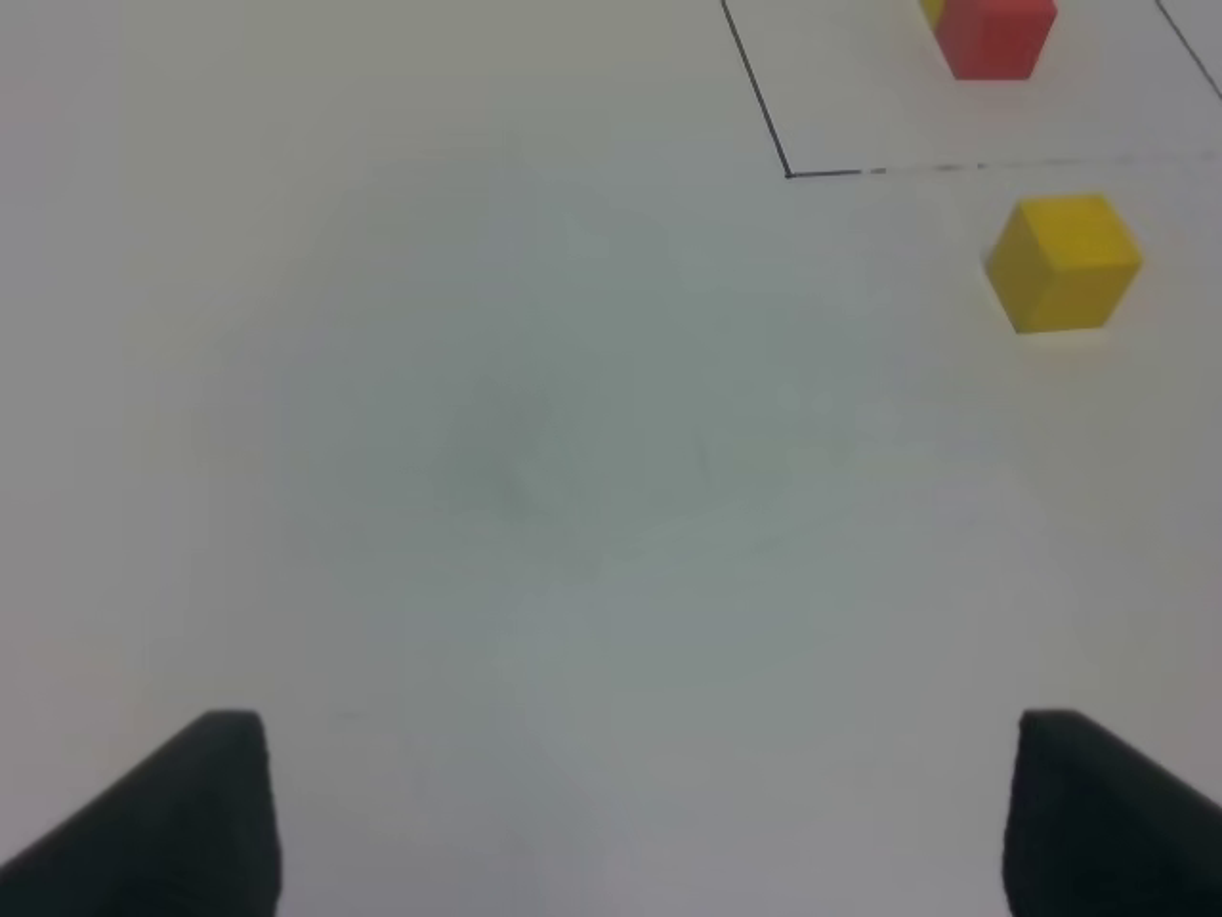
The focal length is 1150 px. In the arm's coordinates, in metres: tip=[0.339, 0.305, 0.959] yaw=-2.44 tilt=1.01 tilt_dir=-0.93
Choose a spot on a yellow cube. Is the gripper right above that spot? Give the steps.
Yellow cube: at (1066, 256)
Spot straight below the gripper: below the image
Offset right in the image ≈ 0.194 m
Offset up in the image ≈ 0.282 m
Image right, in the arm's axes = (cos(yaw), sin(yaw)) = (cos(-2.44), sin(-2.44)) = (-0.764, -0.645)
Image up, in the arm's axes = (-sin(yaw), cos(yaw)) = (0.645, -0.764)
Move = offset right × image right + offset up × image up = 0.194 × (-0.764, -0.645) + 0.282 × (0.645, -0.764) = (0.034, -0.341) m
New position = tip + move = (0.339, 0.305) + (0.034, -0.341) = (0.373, -0.036) m
Distance to move = √(0.034² + (-0.341)²) = 0.343 m
Lined up (within 0.02 m)? 0.343 ≥ 0.02, so no
